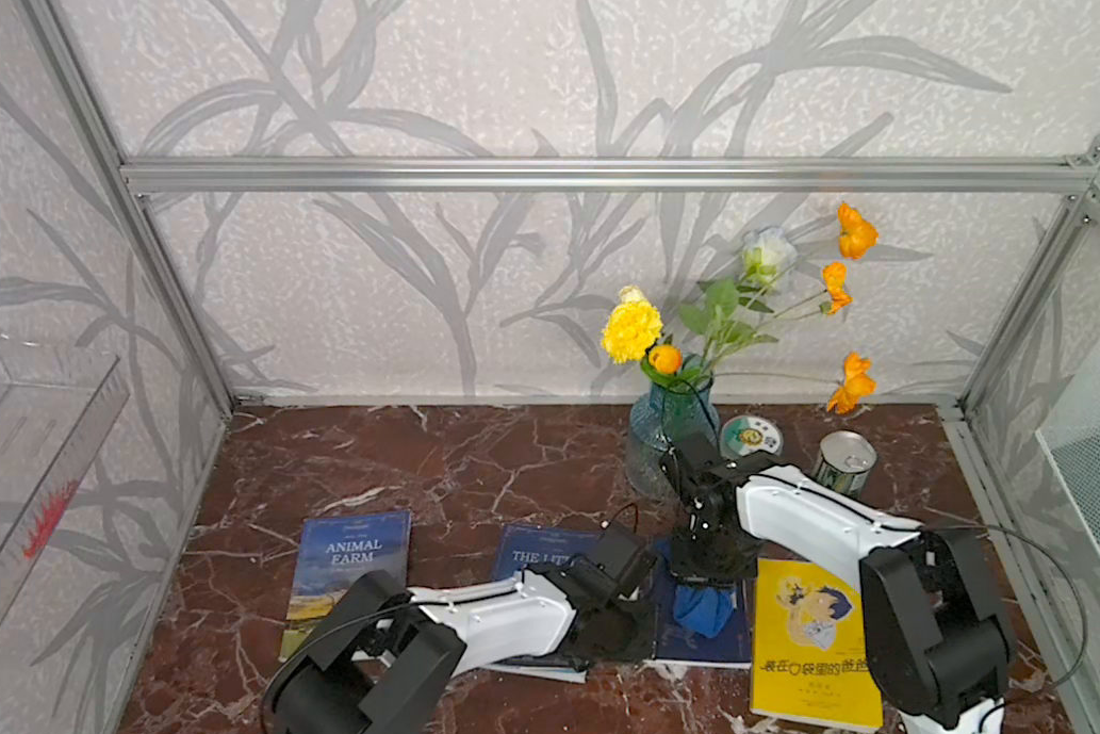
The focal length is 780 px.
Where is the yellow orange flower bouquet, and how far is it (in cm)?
(722, 313), 94.6 cm
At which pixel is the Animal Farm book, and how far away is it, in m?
(344, 547), 1.049 m
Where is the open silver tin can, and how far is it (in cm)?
(846, 453), 109.4 cm
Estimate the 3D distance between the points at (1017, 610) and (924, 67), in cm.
67.2
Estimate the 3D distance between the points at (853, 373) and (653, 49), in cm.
43.2
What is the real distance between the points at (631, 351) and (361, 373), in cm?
53.1
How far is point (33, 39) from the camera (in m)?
0.82
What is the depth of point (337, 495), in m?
1.12
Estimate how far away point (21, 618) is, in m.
0.83
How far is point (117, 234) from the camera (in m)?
0.99
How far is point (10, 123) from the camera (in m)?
0.81
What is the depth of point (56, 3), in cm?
81.9
